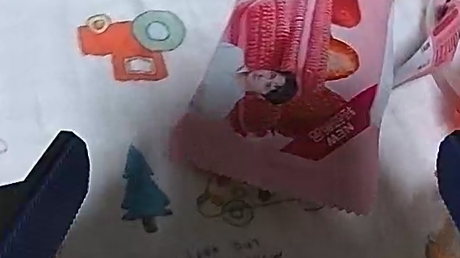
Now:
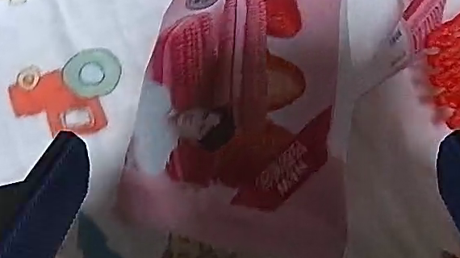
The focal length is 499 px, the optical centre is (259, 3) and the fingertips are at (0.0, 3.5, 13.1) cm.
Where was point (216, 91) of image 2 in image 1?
[284, 58]
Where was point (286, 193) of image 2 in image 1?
[333, 145]
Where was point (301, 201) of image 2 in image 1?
[344, 155]
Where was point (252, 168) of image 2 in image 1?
[306, 123]
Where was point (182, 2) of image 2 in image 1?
out of view
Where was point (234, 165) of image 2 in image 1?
[291, 119]
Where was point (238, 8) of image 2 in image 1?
out of view
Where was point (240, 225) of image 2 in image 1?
[286, 170]
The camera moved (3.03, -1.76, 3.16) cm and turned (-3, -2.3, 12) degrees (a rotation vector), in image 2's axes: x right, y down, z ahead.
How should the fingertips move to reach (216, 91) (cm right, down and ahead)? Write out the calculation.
Same point in image 1: (284, 58)
Lens distortion: small
Without the rotation = (284, 58) rotated by (3, 2.3, -12) degrees = (312, 24)
Parallax in x = 312 − 216 = 96 px
Pixels from centre = 312 − 259 = 53 px
Depth = (focal length × move right − pixels from centre × move ahead) ÷ parallax = (499 × 3.03 − 53 × 3.16) ÷ 96 = (1511.97 − 167.48) ÷ 96 = 1344.49 ÷ 96 = 14.0 cm
Right of the camera = (x − centre x) × depth ÷ focal length = (216 − 259) × 14.0 ÷ 499 = -1.2 cm
Down from the camera = (y − centre y) × depth ÷ focal length = (91 − 3) × 14.0 ÷ 499 = 2.5 cm
Offset = (right, down, depth) − fingertips = (-1.2, 2.5, 14.0) − (0.0, 3.5, 13.1) = (-1.2, -1.0, 0.9) cm
Between the fingers? maybe
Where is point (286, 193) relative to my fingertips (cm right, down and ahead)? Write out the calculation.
Same point in image 1: (333, 145)
Lens distortion: noticeable, but triangulation still works here
Without the rotation = (333, 145) rotated by (3, 2.3, -12) degrees = (378, 98)
Parallax in y = 98 − 193 = -95 px
Pixels from centre = 98 − 3 = 95 px
Depth = (focal length × move down − pixels from centre × move ahead) ÷ parallax = (499 × (-1.76) − 95 × 3.16) ÷ (-95) = (-878.24 − 300.2) ÷ (-95) = -1178.44 ÷ (-95) = 12.4 cm
Right of the camera ≈ 0.7 cm
Down from the camera ≈ 5.0 cm
Offset = (right, down, depth) − fingertips = (0.7, 5.0, 12.4) − (0.0, 3.5, 13.1) = (0.7, 1.5, -0.7) cm
Between the fingers? maybe
